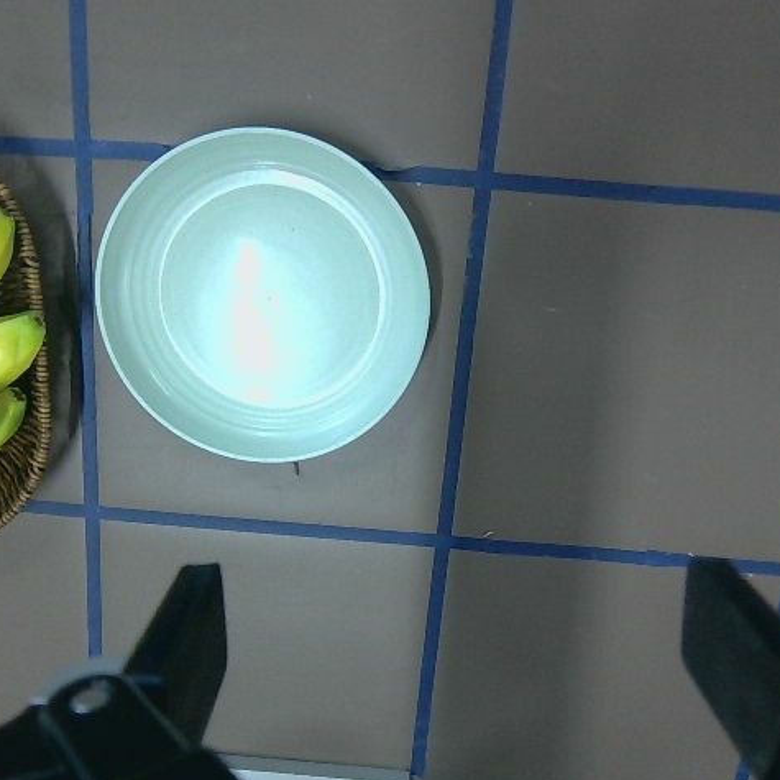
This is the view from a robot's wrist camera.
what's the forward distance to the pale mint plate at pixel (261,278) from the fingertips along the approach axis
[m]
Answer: Around 0.318 m.
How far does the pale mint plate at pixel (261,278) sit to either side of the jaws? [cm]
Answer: 10.0 cm to the left.
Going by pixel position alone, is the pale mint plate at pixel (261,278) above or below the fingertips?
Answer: Above.
